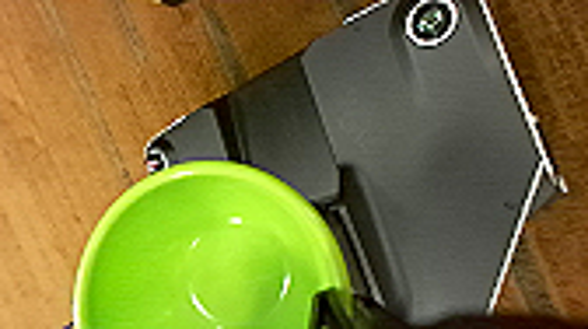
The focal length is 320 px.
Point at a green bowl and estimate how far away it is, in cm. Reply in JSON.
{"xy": [211, 250], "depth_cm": 16.7}
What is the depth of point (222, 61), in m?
0.855
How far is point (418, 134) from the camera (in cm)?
41.0
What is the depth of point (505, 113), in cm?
36.2
